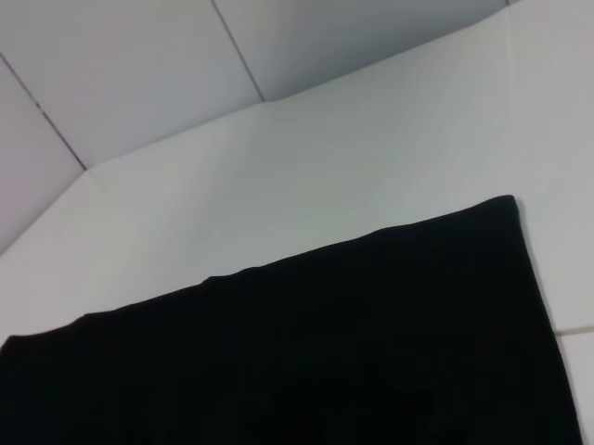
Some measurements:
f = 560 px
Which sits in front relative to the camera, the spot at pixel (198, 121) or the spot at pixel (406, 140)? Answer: the spot at pixel (406, 140)
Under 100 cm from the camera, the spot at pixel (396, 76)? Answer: yes
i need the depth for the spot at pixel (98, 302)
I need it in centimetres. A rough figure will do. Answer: 62 cm
